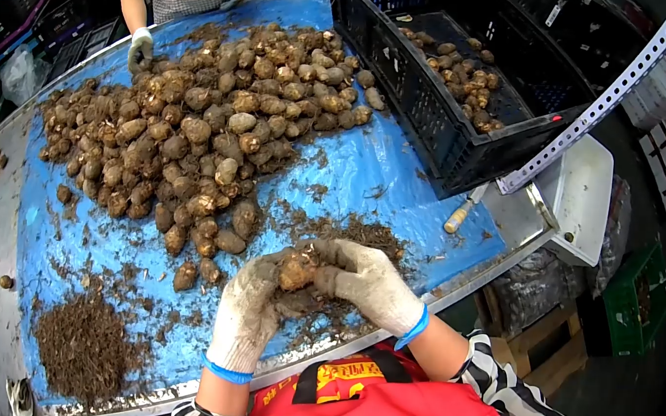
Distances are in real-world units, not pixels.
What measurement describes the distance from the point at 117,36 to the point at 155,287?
1468 mm

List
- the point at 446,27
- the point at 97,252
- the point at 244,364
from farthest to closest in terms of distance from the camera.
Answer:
the point at 446,27 → the point at 97,252 → the point at 244,364

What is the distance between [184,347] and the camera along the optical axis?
1.464 ft

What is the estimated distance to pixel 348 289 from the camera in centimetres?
29.8

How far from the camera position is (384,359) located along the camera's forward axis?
38.6 centimetres

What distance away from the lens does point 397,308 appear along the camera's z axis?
293 mm

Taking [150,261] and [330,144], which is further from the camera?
[330,144]

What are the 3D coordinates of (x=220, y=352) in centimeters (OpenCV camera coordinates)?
(-12.1, 15.9, 28.7)

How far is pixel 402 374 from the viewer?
336mm

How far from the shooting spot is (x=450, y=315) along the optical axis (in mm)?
1387

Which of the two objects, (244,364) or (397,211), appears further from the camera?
(397,211)

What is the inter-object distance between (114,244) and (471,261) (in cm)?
73.4

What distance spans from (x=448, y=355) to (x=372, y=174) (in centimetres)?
39.2

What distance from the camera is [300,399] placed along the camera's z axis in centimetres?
31.3

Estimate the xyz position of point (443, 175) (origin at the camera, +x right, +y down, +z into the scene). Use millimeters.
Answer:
(213, -64, 552)

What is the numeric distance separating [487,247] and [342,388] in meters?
0.422

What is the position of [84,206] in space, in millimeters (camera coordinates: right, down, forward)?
(-577, -18, 527)

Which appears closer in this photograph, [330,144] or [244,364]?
[244,364]

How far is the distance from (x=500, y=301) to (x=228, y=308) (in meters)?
1.338

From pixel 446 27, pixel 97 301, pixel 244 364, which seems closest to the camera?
pixel 244 364

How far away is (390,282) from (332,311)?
0.708 feet

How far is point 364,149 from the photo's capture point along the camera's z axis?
631mm

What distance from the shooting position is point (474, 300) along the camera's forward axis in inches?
55.90
